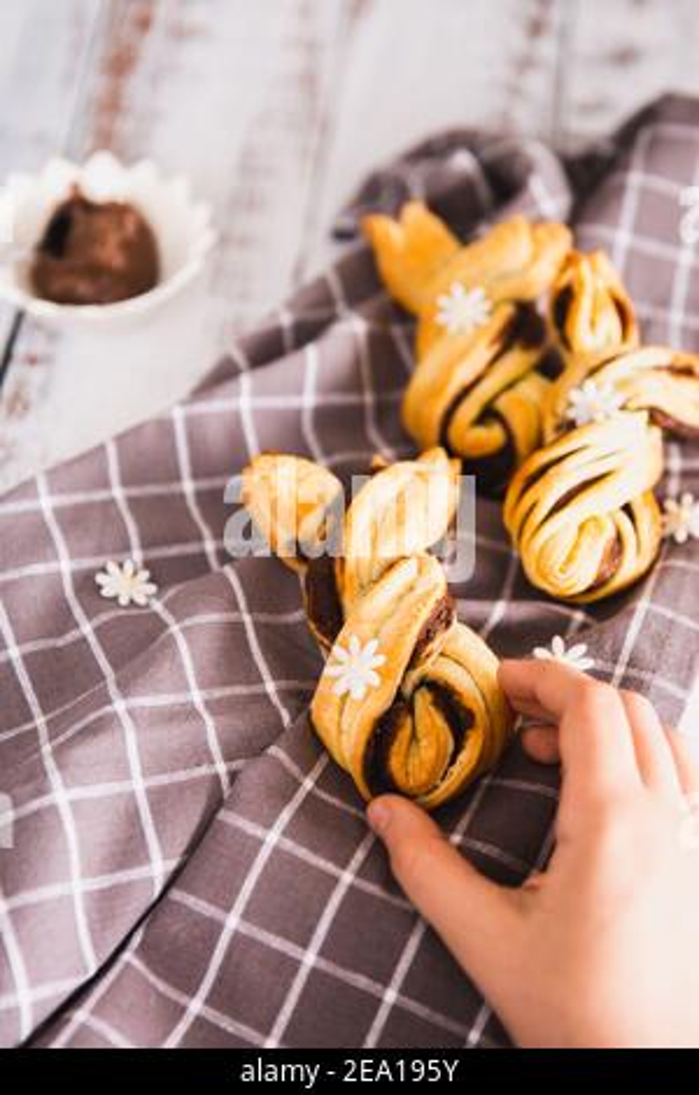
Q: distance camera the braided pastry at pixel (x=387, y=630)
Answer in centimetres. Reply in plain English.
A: Depth: 56.3 cm.
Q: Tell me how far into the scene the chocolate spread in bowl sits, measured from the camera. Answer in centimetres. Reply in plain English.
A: Approximately 69.7 cm.
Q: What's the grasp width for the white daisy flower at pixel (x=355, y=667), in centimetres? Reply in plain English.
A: It's about 2.0 cm across.
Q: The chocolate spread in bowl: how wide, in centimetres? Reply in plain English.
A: It measures about 4.9 cm.
